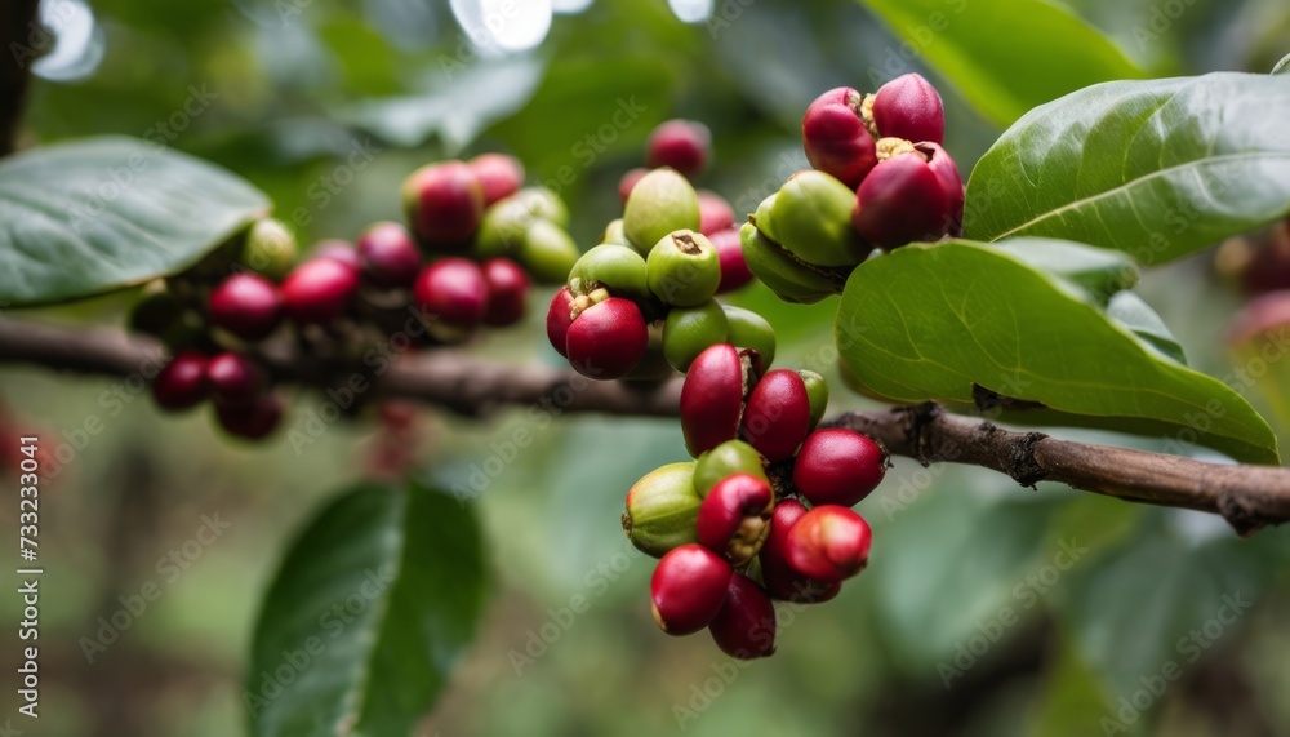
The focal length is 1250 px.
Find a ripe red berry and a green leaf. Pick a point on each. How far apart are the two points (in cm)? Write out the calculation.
Ripe red berry: at (714, 398), depth ~ 16.4 cm
Green leaf: at (1024, 347), depth ~ 15.6 cm
Difference across the image ~ 3.9 cm
Depth difference = 16.4 - 15.6 = 0.8 cm
Total distance = sqrt(difference across the image**2 + depth difference**2) = sqrt(3.9**2 + 0.8**2) = 4.0 cm
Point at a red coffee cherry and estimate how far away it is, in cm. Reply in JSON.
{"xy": [910, 199], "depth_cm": 15.5}
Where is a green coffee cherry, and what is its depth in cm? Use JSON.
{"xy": [815, 221], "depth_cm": 16.1}
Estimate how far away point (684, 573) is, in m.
0.156
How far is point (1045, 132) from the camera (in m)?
0.170
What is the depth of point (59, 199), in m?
0.224
